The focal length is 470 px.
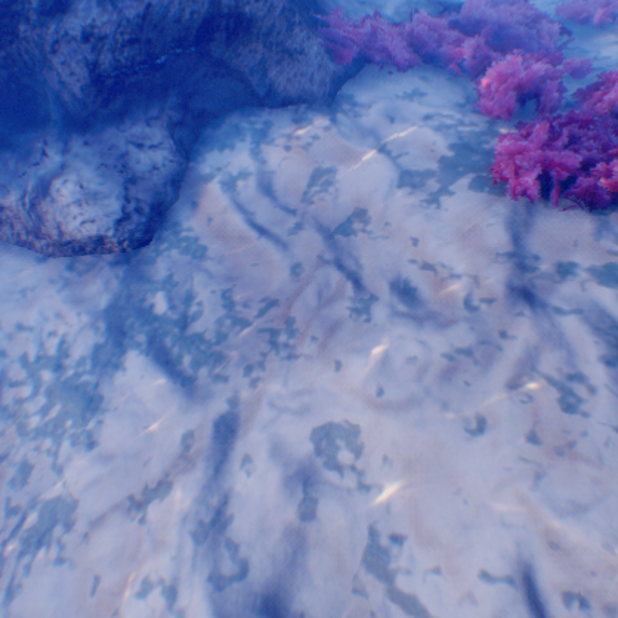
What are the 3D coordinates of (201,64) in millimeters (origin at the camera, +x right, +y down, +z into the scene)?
(-1358, -3133, 5775)

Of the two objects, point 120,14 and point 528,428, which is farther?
point 120,14

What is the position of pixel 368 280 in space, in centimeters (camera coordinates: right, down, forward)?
(56, -29, 433)

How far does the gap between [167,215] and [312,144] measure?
198 cm

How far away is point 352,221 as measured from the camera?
190 inches

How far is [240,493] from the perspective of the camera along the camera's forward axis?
3746 mm

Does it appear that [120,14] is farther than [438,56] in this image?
No

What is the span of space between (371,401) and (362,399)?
0.07 meters

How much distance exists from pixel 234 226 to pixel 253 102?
1.98 meters

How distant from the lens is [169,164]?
5.91 m

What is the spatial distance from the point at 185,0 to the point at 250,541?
5.31m

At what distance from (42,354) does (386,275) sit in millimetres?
3868

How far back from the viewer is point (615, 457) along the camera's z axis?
2.82 meters

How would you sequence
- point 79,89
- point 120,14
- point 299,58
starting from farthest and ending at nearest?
1. point 299,58
2. point 79,89
3. point 120,14

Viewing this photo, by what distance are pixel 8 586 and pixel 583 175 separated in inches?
224

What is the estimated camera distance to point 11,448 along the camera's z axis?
500 centimetres

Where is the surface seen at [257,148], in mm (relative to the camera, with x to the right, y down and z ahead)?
(-636, -2062, 5857)

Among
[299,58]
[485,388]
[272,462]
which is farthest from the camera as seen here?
[299,58]

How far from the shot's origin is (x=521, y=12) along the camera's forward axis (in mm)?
6710

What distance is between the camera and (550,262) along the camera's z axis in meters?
3.68

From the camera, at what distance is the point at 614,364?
10.1 feet

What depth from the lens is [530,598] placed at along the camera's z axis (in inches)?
106

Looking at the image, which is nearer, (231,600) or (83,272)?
(231,600)
